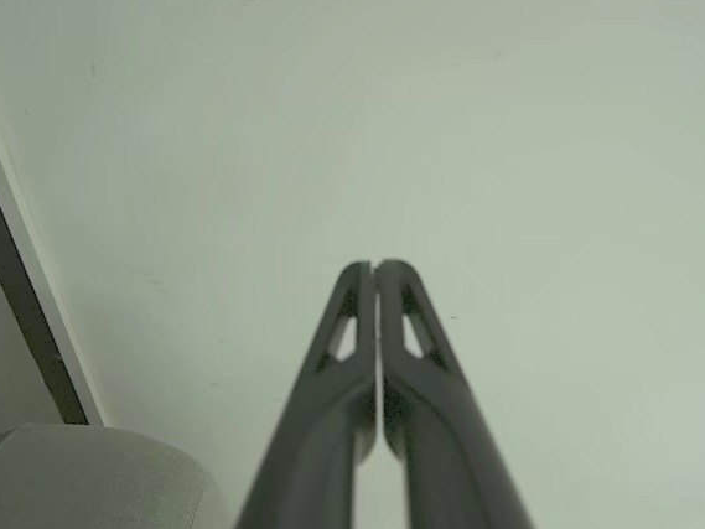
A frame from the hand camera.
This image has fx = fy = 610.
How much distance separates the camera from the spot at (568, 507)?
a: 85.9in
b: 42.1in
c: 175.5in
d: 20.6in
b
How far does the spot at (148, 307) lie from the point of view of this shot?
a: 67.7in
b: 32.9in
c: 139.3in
b
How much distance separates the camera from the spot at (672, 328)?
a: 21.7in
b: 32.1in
b
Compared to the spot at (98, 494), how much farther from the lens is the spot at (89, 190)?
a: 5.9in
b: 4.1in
b
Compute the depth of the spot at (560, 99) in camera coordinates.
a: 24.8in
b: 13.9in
a
